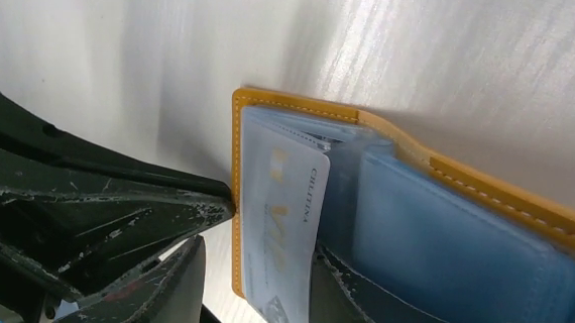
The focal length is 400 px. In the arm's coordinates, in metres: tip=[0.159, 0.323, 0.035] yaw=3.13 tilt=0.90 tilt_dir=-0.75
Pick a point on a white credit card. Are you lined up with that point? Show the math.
White credit card: pixel (285, 163)
Where the gripper would land if it went straight down: (266, 239)
Error right in the image ~ 0.010 m
Error up in the image ~ 0.032 m
Image right, in the arm's axes = (cos(yaw), sin(yaw)) = (cos(3.13), sin(3.13)) = (-1.000, 0.012)
Image up, in the arm's axes = (-sin(yaw), cos(yaw)) = (-0.012, -1.000)
Move = error right * image right + error up * image up = 0.010 * (-1.000, 0.012) + 0.032 * (-0.012, -1.000) = (-0.010, -0.032) m
Target = tip + move = (0.159, 0.323) + (-0.010, -0.032) = (0.149, 0.291) m
Distance to move = sqrt((-0.010)**2 + (-0.032)**2) = 0.034 m
Lined up (within 0.02 m)? 0.034 >= 0.02, so no
